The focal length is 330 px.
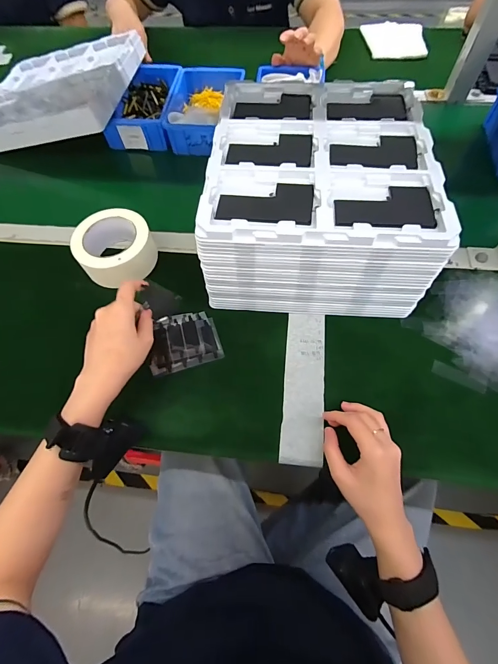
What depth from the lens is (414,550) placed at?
12.67 inches

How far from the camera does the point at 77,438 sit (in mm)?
318

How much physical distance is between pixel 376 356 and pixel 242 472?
0.282 meters

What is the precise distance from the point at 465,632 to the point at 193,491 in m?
1.019

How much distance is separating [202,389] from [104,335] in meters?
0.133

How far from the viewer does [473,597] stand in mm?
936

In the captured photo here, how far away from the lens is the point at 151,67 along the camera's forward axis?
678 mm

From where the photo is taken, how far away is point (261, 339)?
1.466 ft

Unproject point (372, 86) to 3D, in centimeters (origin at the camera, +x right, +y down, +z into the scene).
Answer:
(18.2, -36.2, 48.2)

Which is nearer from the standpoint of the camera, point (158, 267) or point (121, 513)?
point (158, 267)

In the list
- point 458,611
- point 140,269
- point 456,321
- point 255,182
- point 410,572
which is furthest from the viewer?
point 458,611

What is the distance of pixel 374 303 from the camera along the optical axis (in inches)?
17.16

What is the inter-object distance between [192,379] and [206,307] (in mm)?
110

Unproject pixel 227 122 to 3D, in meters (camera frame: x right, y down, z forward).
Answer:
(-0.029, -0.283, 0.443)

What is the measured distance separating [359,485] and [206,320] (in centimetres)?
27.4

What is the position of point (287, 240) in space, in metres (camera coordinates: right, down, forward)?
(0.041, -0.097, 0.347)

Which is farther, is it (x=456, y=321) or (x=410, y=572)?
(x=456, y=321)

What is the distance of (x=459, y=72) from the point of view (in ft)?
2.126

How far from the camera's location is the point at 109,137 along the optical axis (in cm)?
62.7

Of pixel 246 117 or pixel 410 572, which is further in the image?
pixel 246 117

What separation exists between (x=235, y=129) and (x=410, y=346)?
1.227 feet

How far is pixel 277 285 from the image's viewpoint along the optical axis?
41.1 centimetres

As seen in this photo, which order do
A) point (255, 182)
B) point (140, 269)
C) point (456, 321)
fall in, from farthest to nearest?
point (140, 269), point (456, 321), point (255, 182)
